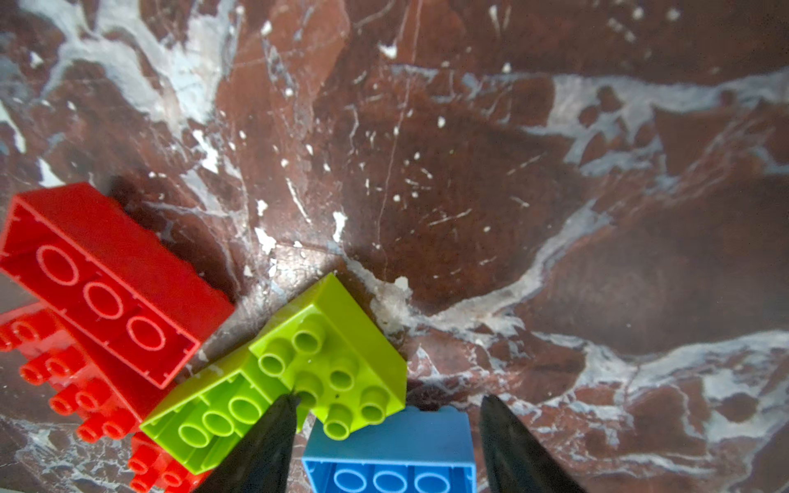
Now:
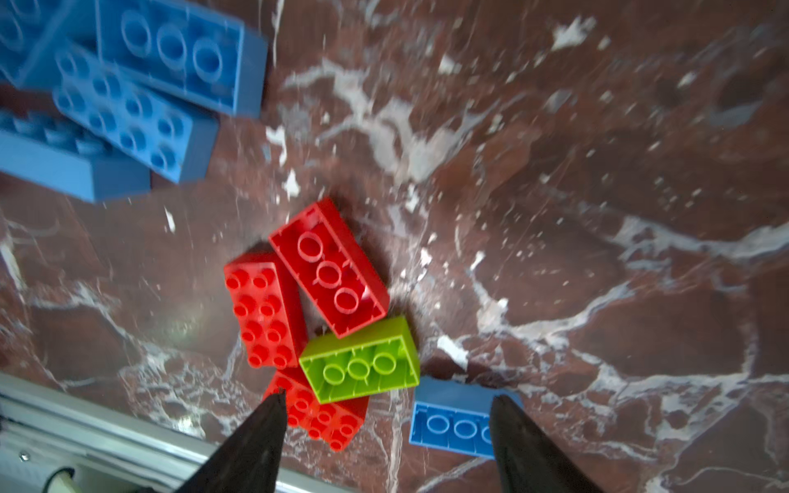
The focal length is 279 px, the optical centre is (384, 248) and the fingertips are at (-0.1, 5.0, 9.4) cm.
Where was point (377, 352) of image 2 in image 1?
[230, 397]
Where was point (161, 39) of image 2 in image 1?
out of view
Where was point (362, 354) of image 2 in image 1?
[213, 403]
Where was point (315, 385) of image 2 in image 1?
[178, 453]
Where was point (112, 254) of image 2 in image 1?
out of view
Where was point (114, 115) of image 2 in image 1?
out of view
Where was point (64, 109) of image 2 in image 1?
out of view
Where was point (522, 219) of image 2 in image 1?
[380, 136]
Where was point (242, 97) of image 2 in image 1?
out of view
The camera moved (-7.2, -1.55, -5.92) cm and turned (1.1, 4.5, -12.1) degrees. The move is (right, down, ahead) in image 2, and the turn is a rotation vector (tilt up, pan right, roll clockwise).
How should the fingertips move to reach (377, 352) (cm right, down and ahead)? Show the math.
Match in image 1: (230, 397)
Lens distortion: small
Corrected for the turn = (230, 397) rotated by (-1.1, -4.5, 12.1) degrees = (168, 372)
Disparity in x = 168 - 377 = -209 px
Pixels from centre = 168 - 384 = -216 px
Depth = (focal length × move right - pixels from centre × move ahead) / disparity = (279 × (-7.2) - (-216) × (-5.92)) / (-209) = (-2008.8 - 1278.72) / (-209) = -3287.52 / (-209) = 15.7 cm
Right of the camera ≈ -0.4 cm
Down from the camera ≈ 5.5 cm
Offset = (right, down, depth) - fingertips = (-0.4, 5.5, 15.7) - (-0.1, 5.0, 9.4) = (-0.3, 0.5, 6.3) cm
Would the fingertips close on that exact spot? no
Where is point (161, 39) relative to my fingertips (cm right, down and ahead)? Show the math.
Match in image 1: out of view, so can't triangulate
Depth by eye ≈ 11.7 cm
Right of the camera ≈ -9.4 cm
Down from the camera ≈ -8.3 cm
Offset = (right, down, depth) - fingertips = (-9.4, -8.3, 11.7) - (-0.1, 5.0, 9.4) = (-9.3, -13.3, 2.3) cm
Would the fingertips close on that exact spot? no
